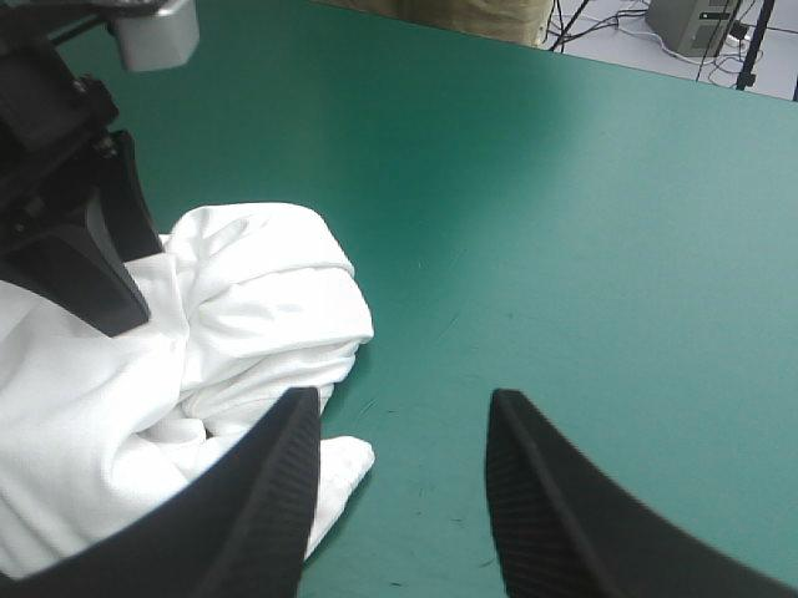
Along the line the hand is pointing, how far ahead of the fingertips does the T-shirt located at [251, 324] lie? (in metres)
0.196
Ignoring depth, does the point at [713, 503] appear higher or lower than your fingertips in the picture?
lower
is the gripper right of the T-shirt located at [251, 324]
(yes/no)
yes
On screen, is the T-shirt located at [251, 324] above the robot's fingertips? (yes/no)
yes
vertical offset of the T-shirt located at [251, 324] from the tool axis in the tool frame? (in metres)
0.071 down
